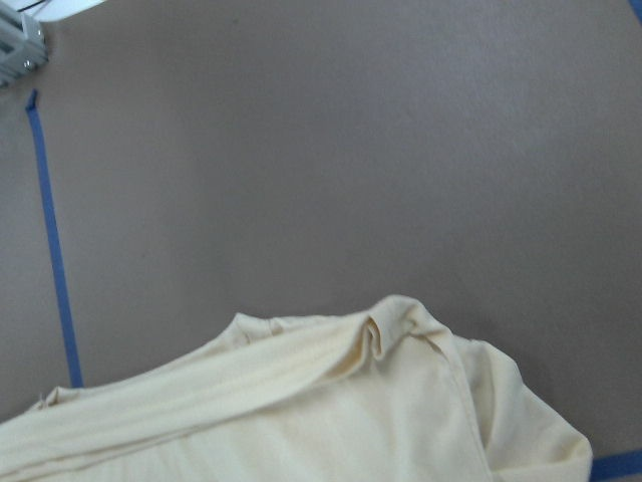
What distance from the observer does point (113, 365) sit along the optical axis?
0.311 meters

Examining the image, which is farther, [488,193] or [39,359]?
[39,359]

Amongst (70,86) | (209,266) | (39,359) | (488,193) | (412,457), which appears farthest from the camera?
(70,86)

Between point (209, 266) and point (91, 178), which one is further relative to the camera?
point (91, 178)

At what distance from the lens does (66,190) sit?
1.146ft

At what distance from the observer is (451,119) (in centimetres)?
26.1

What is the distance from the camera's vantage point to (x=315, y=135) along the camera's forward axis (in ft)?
0.942

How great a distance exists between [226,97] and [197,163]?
48 millimetres

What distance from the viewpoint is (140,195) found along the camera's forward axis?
0.326 metres

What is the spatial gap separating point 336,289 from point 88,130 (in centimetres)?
23.2

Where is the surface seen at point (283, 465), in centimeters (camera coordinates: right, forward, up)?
(-2.1, 25.0, -12.2)

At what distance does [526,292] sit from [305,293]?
119mm

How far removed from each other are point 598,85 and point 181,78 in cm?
26.1

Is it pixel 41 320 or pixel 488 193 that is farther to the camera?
pixel 41 320

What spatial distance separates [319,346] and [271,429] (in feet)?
0.176

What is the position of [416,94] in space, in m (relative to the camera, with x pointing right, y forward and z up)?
(0.055, 0.270, 0.084)

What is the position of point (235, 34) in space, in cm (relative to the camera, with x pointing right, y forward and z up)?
(-6.0, 32.0, 14.1)

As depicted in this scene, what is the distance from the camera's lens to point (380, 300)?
0.257 m

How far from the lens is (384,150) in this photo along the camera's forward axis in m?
0.270

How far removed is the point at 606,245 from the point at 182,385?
24.8 cm

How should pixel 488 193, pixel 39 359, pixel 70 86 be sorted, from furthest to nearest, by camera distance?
pixel 70 86
pixel 39 359
pixel 488 193

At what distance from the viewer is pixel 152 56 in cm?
34.1

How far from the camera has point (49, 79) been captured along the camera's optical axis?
0.373 meters
